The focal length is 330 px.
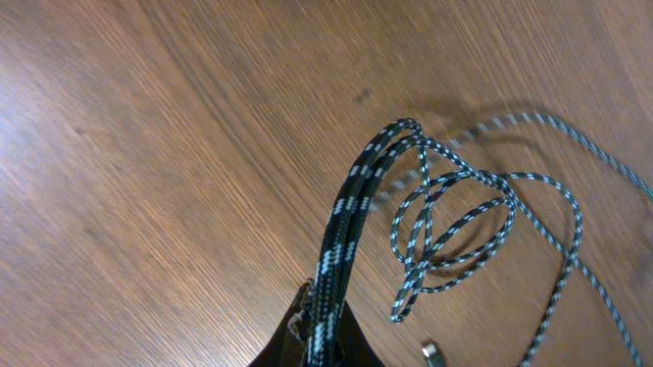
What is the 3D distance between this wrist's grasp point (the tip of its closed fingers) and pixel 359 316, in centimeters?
14.1

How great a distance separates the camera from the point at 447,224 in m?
0.229

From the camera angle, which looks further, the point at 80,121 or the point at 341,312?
the point at 80,121

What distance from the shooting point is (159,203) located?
0.632 ft

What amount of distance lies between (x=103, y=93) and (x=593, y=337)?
0.388 m

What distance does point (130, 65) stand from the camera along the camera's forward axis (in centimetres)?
18.3

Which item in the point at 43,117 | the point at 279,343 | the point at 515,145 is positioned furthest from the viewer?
the point at 515,145

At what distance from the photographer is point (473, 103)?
225 millimetres

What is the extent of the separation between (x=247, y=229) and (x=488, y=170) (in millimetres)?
168

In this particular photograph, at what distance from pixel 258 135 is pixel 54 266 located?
137mm

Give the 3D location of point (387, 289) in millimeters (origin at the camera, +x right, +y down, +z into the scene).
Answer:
(41, 71, 225)

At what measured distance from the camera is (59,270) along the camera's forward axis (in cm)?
18.6

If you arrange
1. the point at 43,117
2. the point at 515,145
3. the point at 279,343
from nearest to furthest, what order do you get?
1. the point at 279,343
2. the point at 43,117
3. the point at 515,145

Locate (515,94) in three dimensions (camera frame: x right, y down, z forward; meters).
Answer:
(0.132, -0.063, 0.230)

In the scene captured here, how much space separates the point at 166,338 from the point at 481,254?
215 mm

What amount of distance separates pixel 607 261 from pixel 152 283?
0.331 meters

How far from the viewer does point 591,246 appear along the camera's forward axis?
25.4 centimetres

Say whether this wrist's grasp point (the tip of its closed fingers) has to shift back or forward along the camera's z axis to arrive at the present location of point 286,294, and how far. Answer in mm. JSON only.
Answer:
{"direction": "forward", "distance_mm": 117}

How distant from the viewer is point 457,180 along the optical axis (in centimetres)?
22.6

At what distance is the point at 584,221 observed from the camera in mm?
251

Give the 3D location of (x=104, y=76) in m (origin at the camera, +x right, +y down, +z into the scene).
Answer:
(-0.123, -0.059, 0.181)

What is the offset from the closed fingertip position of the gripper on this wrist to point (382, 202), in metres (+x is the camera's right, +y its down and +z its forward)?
(0.037, -0.022, 0.123)

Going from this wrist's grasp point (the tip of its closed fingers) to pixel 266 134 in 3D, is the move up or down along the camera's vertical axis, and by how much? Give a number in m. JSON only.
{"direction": "up", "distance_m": 0.064}

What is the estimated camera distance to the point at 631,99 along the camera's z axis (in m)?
0.249

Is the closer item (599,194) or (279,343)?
(279,343)

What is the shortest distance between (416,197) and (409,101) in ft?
0.208
